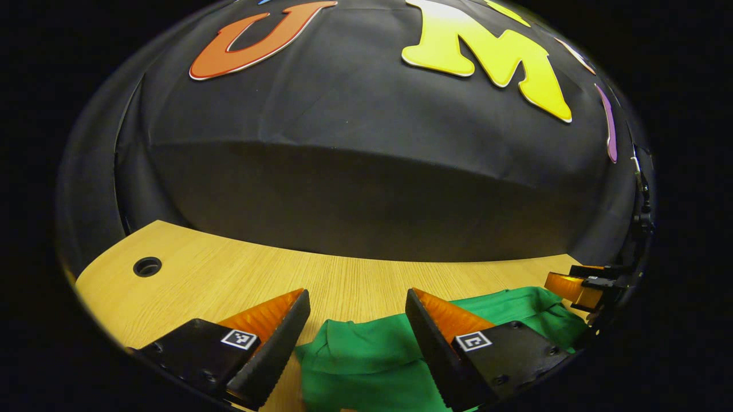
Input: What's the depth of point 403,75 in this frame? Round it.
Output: Roughly 6 inches from the viewpoint.
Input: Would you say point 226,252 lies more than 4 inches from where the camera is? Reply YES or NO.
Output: YES
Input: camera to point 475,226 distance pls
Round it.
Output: Its depth is about 9 inches.
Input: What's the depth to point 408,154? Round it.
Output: It's roughly 7 inches from the lens.
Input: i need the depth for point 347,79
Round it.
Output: Its depth is about 6 inches.
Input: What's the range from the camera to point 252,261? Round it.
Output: Depth: 8 inches.
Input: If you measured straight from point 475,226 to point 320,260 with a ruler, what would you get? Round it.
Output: That's roughly 9 inches.
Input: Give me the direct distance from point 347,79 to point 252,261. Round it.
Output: My estimate is 11 inches.
